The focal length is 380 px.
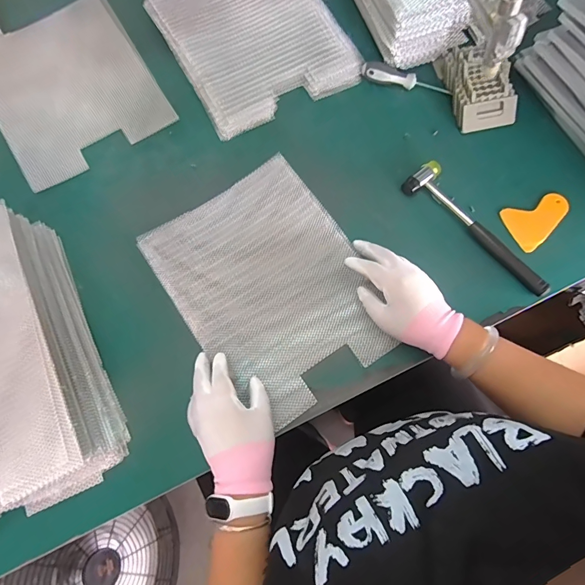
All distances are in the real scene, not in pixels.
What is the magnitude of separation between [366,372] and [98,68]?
2.159 ft

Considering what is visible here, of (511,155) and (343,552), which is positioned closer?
(343,552)

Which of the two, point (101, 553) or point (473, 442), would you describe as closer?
point (473, 442)

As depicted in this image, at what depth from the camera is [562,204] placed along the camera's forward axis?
55.6 centimetres

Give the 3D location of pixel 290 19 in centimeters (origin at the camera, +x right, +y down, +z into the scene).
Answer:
(-0.4, -46.5, 64.4)

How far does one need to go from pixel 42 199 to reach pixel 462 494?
2.118ft

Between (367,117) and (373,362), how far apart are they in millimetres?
393

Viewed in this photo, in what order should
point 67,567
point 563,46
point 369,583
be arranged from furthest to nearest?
point 67,567
point 563,46
point 369,583

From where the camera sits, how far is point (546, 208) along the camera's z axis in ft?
1.81

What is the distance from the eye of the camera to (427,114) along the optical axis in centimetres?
59.5

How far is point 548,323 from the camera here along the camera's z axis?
121.7 cm

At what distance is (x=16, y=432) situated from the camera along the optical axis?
1.300 feet

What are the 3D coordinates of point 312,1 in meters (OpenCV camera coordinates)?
(0.033, -0.493, 0.642)

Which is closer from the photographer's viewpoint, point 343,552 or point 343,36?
point 343,552

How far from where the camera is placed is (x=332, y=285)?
52.8 cm

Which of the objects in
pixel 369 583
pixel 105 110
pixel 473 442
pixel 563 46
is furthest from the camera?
pixel 105 110

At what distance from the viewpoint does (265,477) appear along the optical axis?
1.371 ft

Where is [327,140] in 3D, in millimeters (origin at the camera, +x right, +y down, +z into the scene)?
(56, -247, 616)

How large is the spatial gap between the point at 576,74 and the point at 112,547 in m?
1.23

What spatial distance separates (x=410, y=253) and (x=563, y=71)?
32.2 centimetres

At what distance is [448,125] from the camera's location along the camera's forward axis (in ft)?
1.94

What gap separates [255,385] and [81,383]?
20.5 cm

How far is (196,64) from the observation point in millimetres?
617
